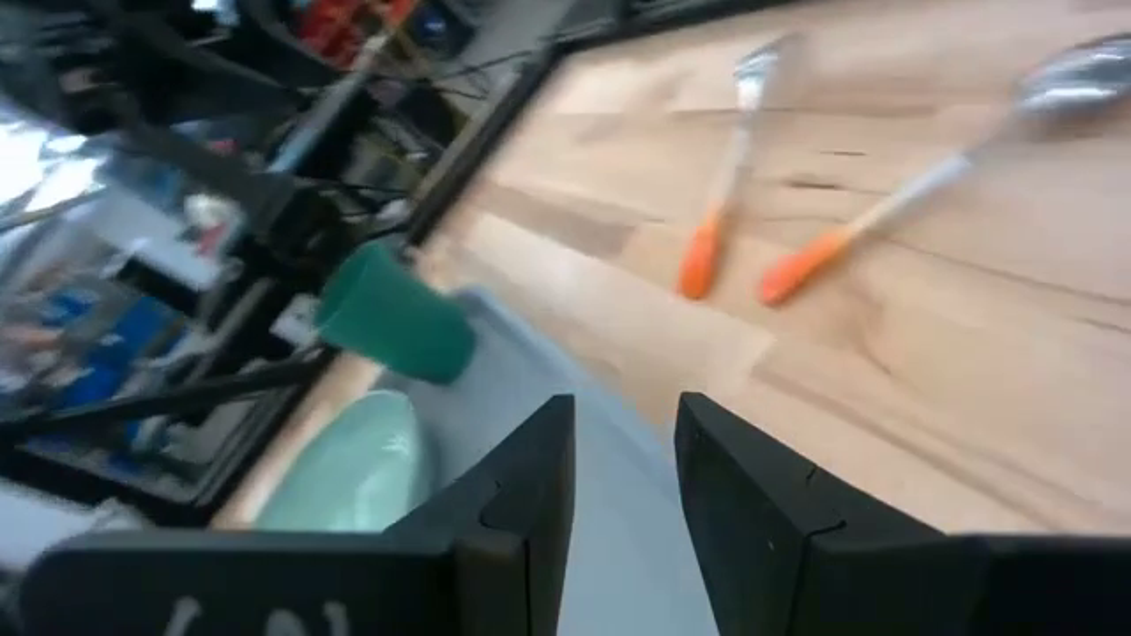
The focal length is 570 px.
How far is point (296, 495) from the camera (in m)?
0.491
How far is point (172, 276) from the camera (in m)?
1.942
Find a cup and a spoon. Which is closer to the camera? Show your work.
Cup: at (386, 318), depth ≈ 40.0 cm
Spoon: at (1082, 80), depth ≈ 21.2 cm
Depths: 21.2 < 40.0
Closer to the camera: spoon
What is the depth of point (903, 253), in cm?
23.5
